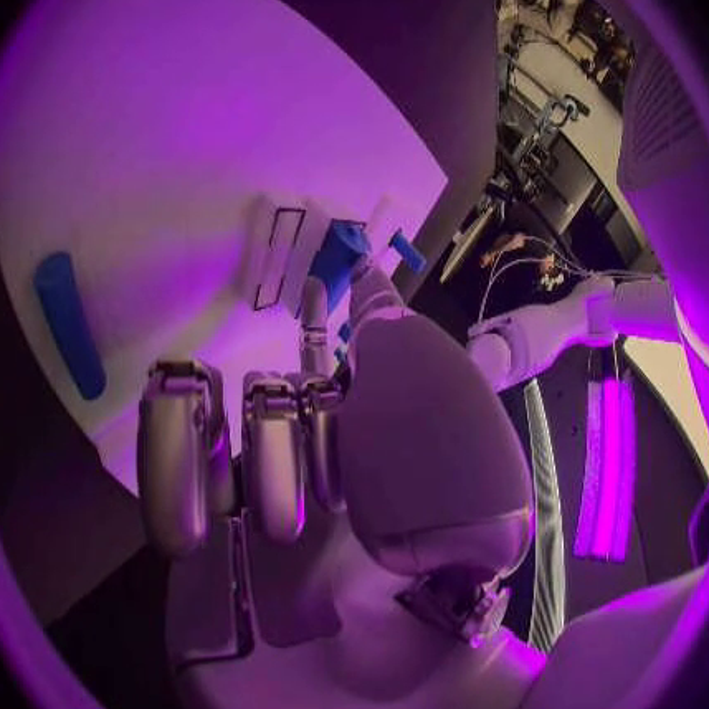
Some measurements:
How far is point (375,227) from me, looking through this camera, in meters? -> 0.192 meters.
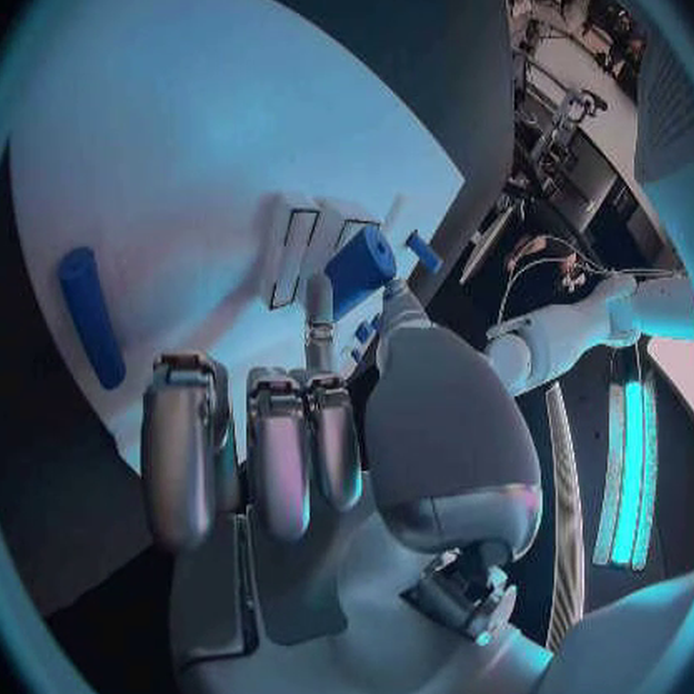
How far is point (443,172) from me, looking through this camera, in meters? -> 0.197 meters.
